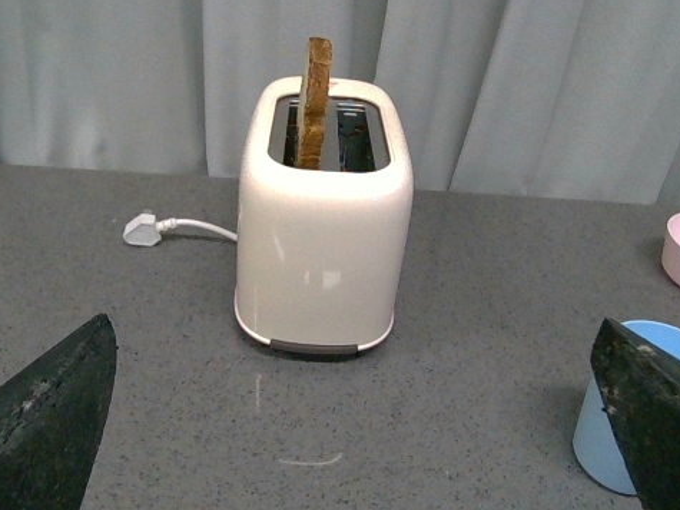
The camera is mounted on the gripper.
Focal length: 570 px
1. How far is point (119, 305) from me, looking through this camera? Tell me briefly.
Maybe 513 millimetres.
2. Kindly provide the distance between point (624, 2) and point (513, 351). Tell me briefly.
roughly 394 millimetres
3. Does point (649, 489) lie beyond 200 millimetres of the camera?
No.
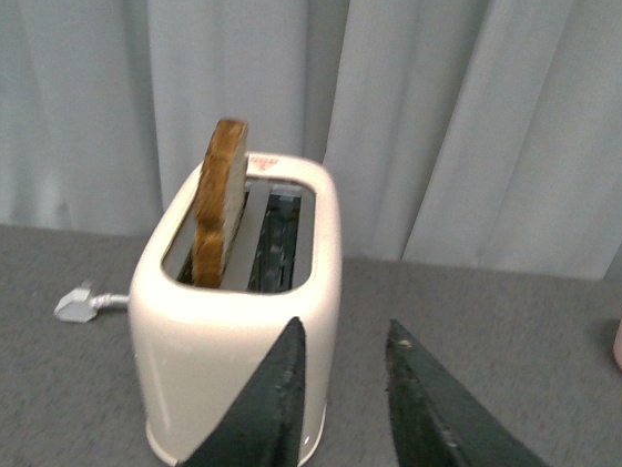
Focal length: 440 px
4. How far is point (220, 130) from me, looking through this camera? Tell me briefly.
Maybe 272 millimetres.
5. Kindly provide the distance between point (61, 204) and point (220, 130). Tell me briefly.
roughly 411 millimetres
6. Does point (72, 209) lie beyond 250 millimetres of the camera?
Yes.
